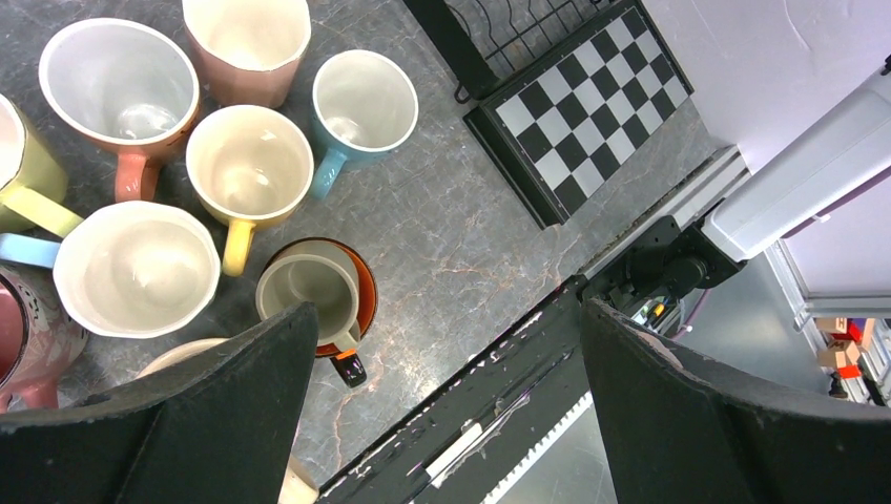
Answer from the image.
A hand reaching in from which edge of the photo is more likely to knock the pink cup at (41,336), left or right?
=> left
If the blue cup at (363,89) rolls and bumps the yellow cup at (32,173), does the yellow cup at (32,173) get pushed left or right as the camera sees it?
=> left
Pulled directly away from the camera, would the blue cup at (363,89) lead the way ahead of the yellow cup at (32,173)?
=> yes
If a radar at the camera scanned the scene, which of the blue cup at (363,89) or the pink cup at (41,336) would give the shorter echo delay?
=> the pink cup
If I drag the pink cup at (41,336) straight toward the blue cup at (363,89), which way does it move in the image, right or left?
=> right
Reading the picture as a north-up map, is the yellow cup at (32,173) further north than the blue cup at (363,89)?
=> no
